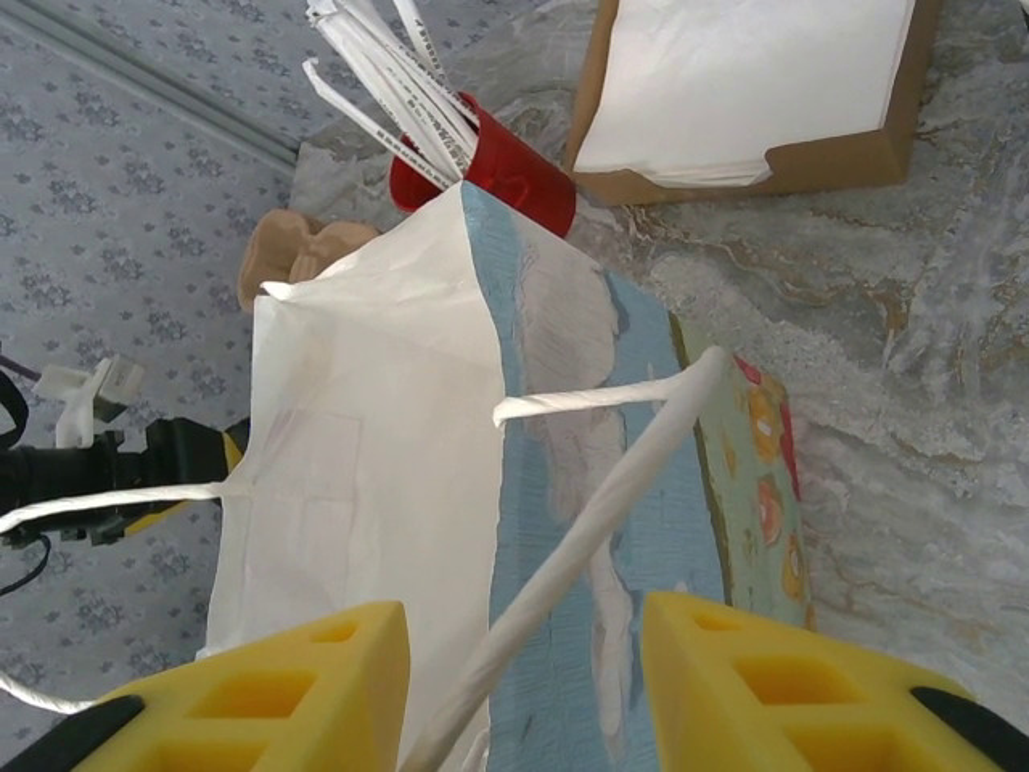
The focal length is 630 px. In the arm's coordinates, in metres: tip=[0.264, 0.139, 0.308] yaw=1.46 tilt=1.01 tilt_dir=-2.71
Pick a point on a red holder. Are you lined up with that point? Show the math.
Red holder: pixel (508, 169)
Going straight down, the gripper lands at: (912, 618)
Offset right in the picture ≈ -0.169 m
Offset up in the picture ≈ 0.304 m
Picture right, in the arm's axes = (cos(yaw), sin(yaw)) = (cos(1.46), sin(1.46)) = (0.111, 0.994)
Picture up, in the arm's axes = (-sin(yaw), cos(yaw)) = (-0.994, 0.111)
Move = offset right * picture right + offset up * picture up = -0.169 * (0.111, 0.994) + 0.304 * (-0.994, 0.111) = (-0.321, -0.134) m
Target = tip + move = (0.264, 0.139) + (-0.321, -0.134) = (-0.057, 0.005) m
Distance to move = sqrt((-0.321)^2 + (-0.134)^2) = 0.348 m
Lined up (within 0.02 m)? 0.348 >= 0.02, so no
